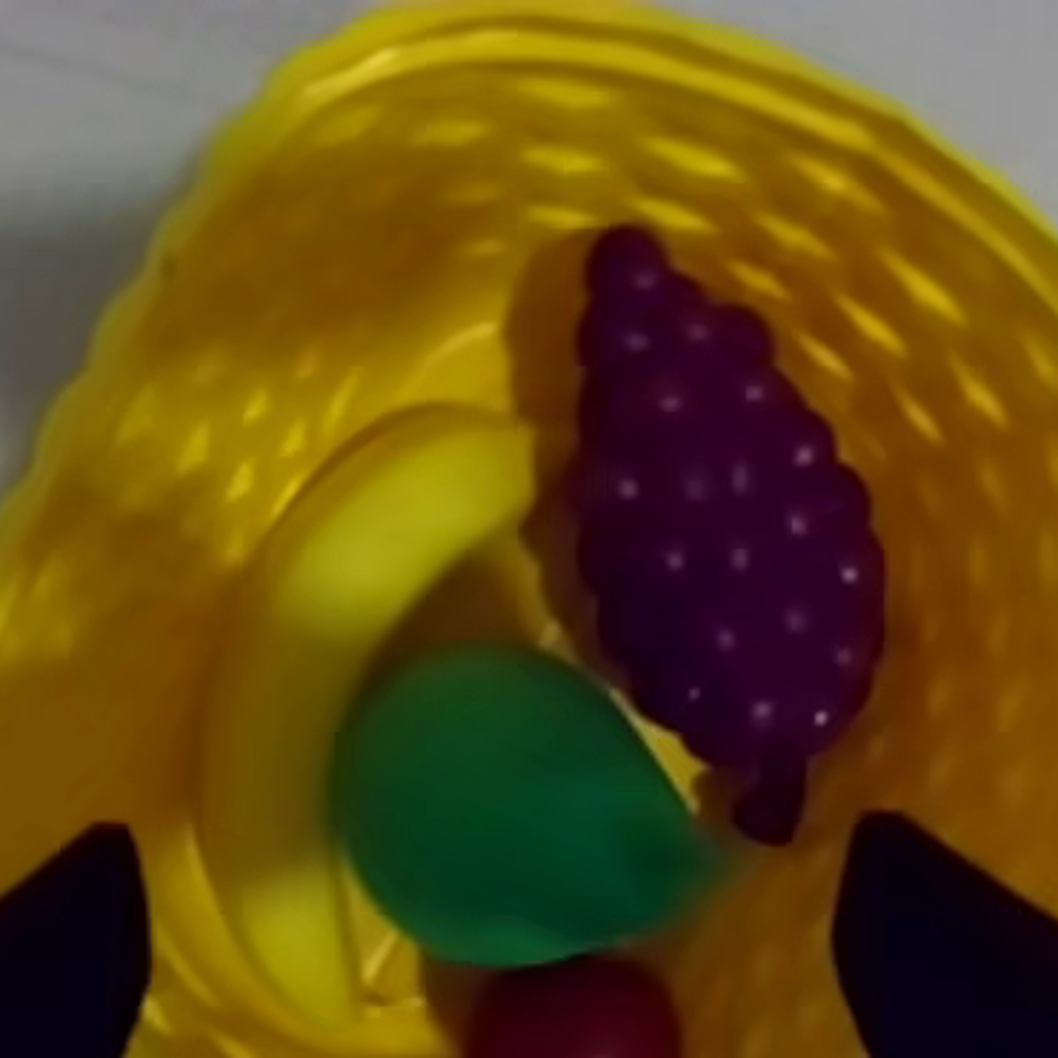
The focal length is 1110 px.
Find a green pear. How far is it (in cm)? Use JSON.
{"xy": [498, 807], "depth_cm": 20.2}
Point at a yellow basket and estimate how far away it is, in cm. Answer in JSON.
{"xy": [996, 373], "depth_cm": 19.8}
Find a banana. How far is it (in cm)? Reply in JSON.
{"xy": [324, 616], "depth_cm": 23.2}
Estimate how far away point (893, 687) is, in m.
0.235
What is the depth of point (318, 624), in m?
0.231
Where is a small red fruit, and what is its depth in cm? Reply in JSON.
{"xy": [576, 1019], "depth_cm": 22.0}
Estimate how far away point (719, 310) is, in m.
0.233
